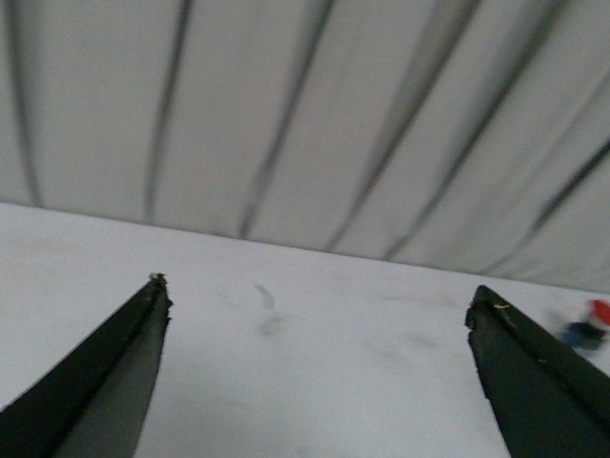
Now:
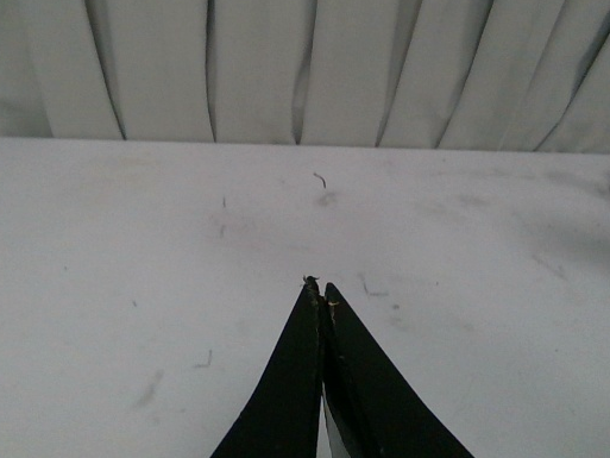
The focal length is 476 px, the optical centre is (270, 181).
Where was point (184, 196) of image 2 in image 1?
[103, 307]
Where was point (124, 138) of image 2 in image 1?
[38, 206]
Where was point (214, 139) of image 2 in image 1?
[149, 222]
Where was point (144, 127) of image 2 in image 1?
[65, 198]
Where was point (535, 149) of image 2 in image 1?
[482, 273]
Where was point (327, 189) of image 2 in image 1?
[272, 311]
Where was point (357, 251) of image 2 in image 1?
[300, 411]
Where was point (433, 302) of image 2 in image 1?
out of view
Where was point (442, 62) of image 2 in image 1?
[415, 187]
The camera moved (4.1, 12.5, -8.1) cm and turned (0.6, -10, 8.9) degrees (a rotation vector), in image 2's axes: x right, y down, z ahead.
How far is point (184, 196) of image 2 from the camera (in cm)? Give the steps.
In image 1: (103, 307)
Lens distortion: small
Corrected for the turn = (103, 307) rotated by (-0.6, 10, -8.9) degrees = (212, 324)
Parallax in y = 324 − 196 = 128 px
Pixels from centre = 324 − 181 = 143 px
Depth = (focal length × move down − pixels from centre × move ahead) / parallax = (476 × 12.5 − 143 × (-8.1)) / 128 = (5950 − (-1158.3)) / 128 = 7108.3 / 128 = 55.5 cm
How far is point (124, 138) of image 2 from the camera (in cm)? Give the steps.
In image 1: (38, 206)
Lens distortion: small
Corrected for the turn = (38, 206) rotated by (-0.6, 10, -8.9) degrees = (140, 236)
Parallax in y = 236 − 138 = 98 px
Pixels from centre = 236 − 181 = 55 px
Depth = (focal length × move down − pixels from centre × move ahead) / parallax = (476 × 12.5 − 55 × (-8.1)) / 98 = (5950 − (-445.5)) / 98 = 6395.5 / 98 = 65.3 cm
